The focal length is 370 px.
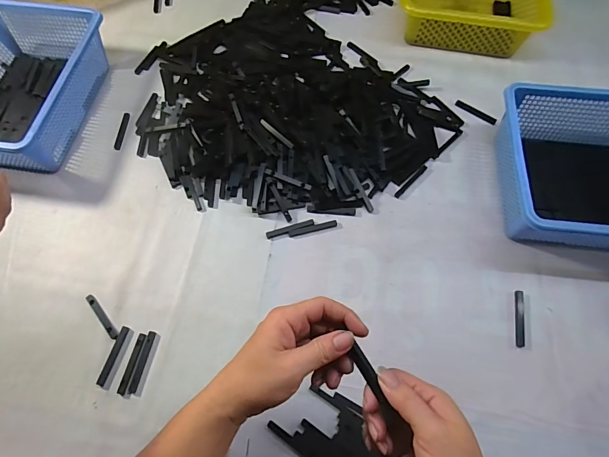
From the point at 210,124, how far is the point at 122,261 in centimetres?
27.3

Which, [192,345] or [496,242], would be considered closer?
[192,345]

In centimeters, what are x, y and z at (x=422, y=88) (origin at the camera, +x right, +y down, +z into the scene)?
(22.0, -26.1, 69.6)

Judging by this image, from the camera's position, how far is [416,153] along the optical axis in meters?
0.627

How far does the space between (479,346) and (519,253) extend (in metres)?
0.158

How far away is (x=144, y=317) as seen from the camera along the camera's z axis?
1.656 ft

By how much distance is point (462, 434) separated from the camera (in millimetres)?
260

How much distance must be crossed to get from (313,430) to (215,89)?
0.584 meters

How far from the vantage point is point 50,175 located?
61.0 centimetres

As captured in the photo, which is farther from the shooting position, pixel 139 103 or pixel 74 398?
pixel 139 103

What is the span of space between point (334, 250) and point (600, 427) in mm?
389

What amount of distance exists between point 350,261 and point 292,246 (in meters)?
0.091

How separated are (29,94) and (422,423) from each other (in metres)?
0.832

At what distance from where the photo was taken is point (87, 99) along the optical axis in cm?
66.6

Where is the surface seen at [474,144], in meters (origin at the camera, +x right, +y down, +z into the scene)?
(0.293, -0.146, 0.647)

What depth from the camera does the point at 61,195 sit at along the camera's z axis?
603 millimetres

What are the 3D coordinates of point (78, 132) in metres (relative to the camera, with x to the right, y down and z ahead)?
(-0.411, -0.175, 0.651)

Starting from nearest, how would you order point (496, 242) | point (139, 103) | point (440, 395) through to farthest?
1. point (440, 395)
2. point (496, 242)
3. point (139, 103)

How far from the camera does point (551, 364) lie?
497 mm

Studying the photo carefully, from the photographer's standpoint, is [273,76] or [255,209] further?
[273,76]

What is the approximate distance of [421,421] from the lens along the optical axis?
10.34 inches

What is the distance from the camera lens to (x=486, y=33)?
0.692m

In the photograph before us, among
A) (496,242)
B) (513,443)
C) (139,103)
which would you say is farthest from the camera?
(139,103)
